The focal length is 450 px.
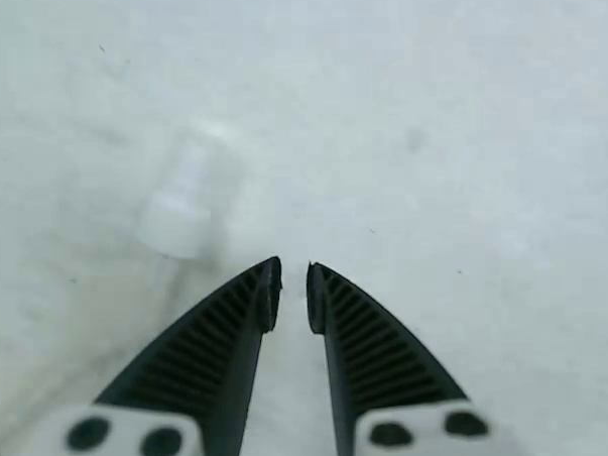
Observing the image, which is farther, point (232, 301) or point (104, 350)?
point (104, 350)

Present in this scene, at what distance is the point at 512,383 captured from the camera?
17.9 centimetres

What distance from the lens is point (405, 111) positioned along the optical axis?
15.9 centimetres

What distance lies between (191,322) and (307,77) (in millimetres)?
96

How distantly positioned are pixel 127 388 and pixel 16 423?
153mm

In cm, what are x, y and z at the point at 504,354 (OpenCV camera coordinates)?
(7.9, 5.0, 17.7)

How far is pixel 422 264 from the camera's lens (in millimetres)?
171

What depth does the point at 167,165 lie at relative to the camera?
6.66 inches

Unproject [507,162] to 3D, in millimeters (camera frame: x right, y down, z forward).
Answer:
(73, -23, 162)

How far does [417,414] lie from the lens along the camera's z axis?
77mm

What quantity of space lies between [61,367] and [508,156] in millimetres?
193

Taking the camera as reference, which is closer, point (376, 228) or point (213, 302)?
point (213, 302)

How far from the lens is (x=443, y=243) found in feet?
0.555

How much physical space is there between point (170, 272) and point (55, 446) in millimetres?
108

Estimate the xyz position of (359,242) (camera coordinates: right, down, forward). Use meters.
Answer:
(0.021, 0.005, 0.170)

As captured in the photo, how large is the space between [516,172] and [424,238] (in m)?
0.040

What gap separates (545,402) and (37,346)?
0.207m

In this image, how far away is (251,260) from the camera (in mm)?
174

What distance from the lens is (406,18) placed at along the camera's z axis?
0.154 meters

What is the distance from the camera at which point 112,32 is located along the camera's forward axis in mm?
161

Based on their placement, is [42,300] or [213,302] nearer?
[213,302]
